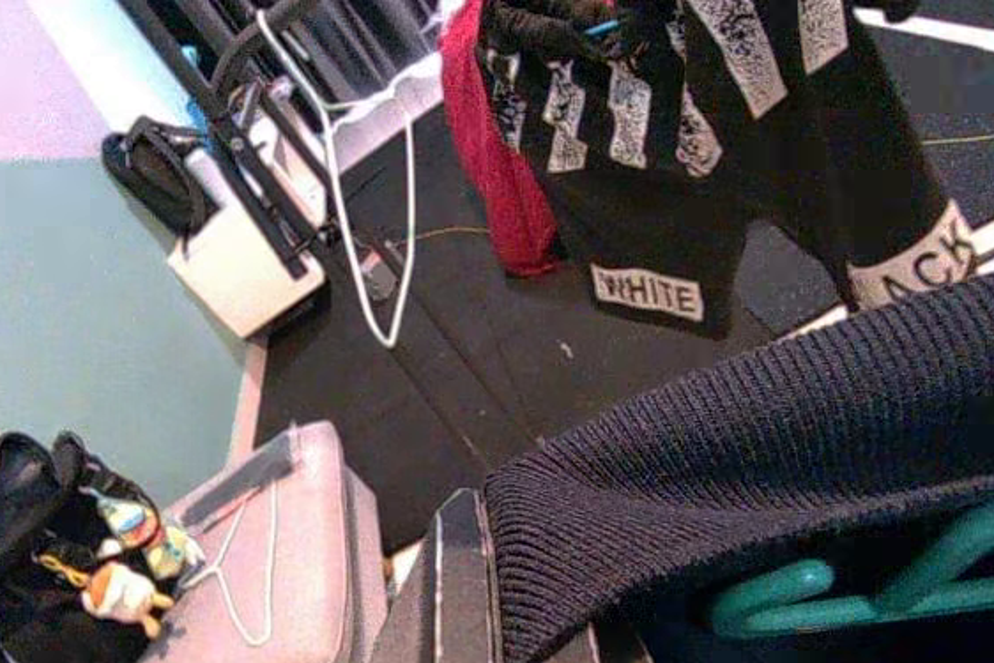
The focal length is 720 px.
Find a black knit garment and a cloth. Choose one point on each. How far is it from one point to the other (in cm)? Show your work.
Black knit garment: at (832, 432), depth ≈ 7.5 cm
Cloth: at (715, 115), depth ≈ 60.2 cm
Offset in the image plane ≈ 32.0 cm
Depth offset = 60.2 − 7.5 = 52.7 cm
Total distance = √(offset in the image plane² + depth offset²) = √(32.0² + 52.7²) = 61.7 cm
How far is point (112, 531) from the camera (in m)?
1.055
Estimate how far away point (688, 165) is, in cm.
64.8
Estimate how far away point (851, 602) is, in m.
0.076
